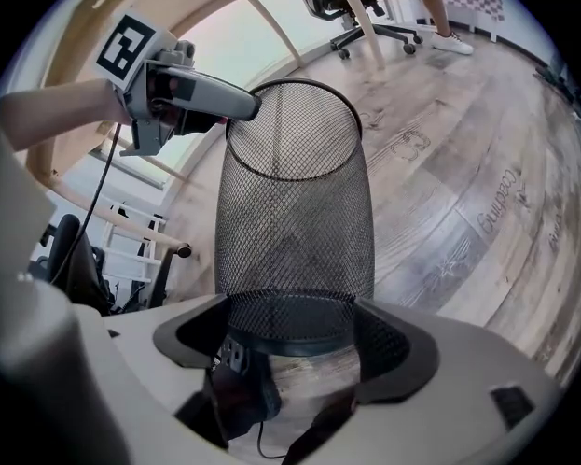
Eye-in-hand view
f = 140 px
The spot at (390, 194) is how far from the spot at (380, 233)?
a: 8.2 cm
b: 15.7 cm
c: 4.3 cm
a

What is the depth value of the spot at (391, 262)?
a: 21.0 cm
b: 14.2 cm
a

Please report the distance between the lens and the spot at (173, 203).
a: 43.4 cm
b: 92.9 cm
b

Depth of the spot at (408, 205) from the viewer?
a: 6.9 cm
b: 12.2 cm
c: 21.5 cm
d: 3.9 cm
c

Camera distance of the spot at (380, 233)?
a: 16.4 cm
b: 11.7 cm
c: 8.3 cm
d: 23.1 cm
d

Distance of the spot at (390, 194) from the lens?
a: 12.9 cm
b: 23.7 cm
b

